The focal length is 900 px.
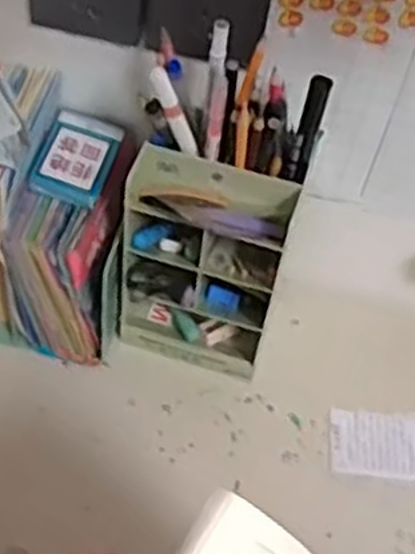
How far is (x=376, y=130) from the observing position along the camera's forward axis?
69.4 centimetres

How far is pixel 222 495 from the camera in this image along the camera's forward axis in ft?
1.234

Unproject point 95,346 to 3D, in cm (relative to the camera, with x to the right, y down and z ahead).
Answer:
(-9.6, 5.9, 76.0)

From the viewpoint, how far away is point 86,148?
2.338 feet

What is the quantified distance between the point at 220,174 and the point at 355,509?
28.4cm

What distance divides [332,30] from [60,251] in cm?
25.4

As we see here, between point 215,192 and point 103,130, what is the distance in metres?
0.130

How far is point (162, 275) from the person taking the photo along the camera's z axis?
0.720 meters

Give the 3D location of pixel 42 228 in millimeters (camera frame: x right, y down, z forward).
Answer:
(-127, -37, 685)

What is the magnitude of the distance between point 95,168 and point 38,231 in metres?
0.069

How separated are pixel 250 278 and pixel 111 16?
22.2 centimetres

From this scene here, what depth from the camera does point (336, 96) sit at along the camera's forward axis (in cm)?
67.7

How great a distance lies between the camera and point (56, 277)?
2.310 feet

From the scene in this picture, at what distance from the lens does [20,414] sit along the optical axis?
73.7 centimetres

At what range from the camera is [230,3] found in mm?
634

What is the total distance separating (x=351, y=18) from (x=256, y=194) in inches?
5.29

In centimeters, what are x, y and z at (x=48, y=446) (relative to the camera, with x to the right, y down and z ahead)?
(-13.0, 13.8, 72.3)

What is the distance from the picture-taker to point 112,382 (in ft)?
2.504
